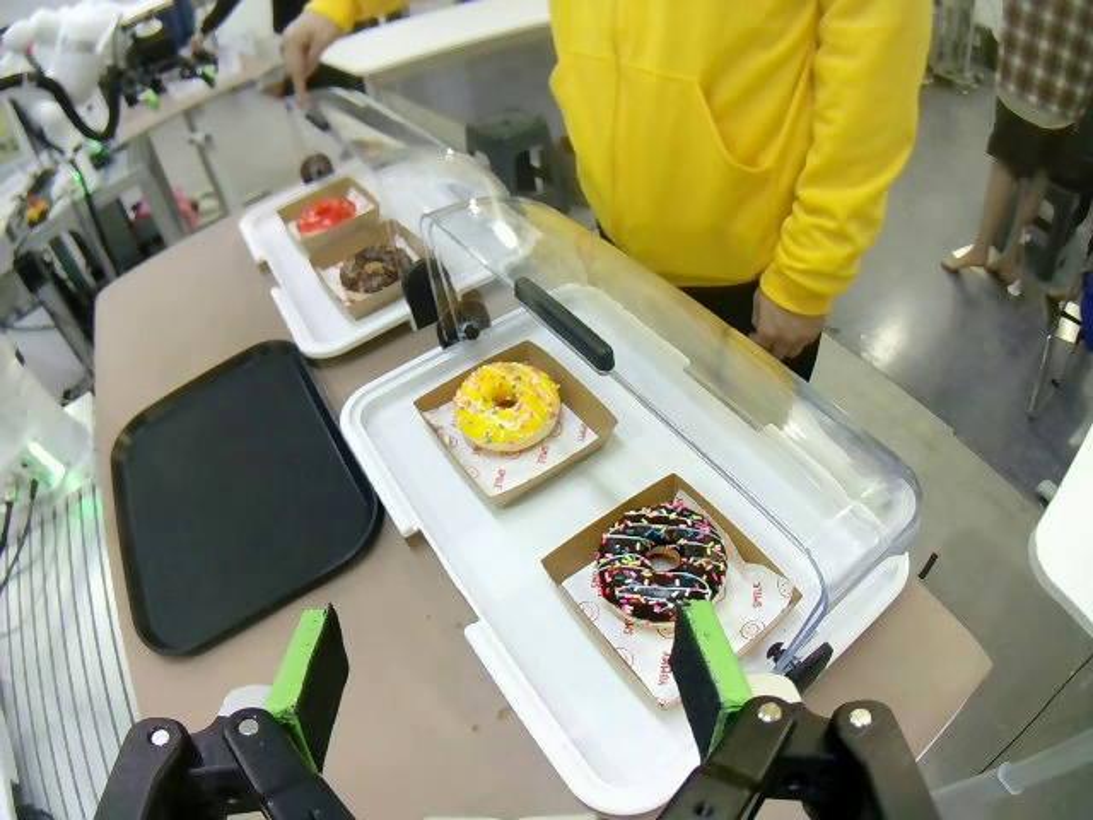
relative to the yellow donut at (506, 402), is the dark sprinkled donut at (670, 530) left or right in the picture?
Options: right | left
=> right
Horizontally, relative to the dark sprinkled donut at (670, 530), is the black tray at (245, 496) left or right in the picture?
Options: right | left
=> left
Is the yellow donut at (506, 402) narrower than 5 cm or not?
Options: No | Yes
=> No
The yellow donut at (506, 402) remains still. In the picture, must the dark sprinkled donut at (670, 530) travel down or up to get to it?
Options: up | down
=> up
